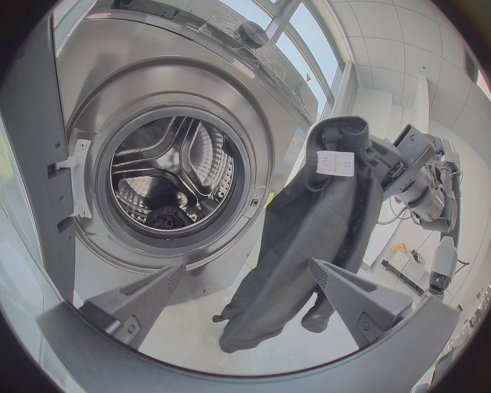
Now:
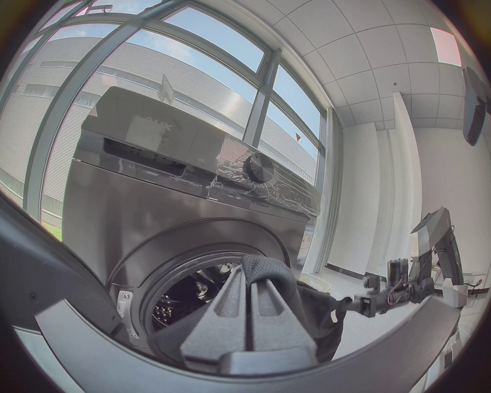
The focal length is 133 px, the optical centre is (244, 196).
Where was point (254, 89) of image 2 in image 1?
[268, 17]
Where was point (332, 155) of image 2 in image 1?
[340, 109]
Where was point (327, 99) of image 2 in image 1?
[349, 52]
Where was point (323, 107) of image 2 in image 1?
[343, 59]
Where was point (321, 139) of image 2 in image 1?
[333, 89]
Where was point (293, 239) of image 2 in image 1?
[281, 132]
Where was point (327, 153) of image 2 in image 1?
[335, 105]
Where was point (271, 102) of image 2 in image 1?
[284, 33]
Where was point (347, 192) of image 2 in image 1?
hidden
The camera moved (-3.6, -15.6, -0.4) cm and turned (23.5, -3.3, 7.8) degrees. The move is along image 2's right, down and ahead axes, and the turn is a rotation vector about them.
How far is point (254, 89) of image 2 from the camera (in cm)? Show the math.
Same point in image 1: (268, 17)
Lens distortion: too large to triangulate
Depth by eye ≈ 122.5 cm
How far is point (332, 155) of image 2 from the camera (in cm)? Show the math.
Same point in image 1: (340, 109)
Lens distortion: too large to triangulate
Depth by eye ≈ 182.4 cm
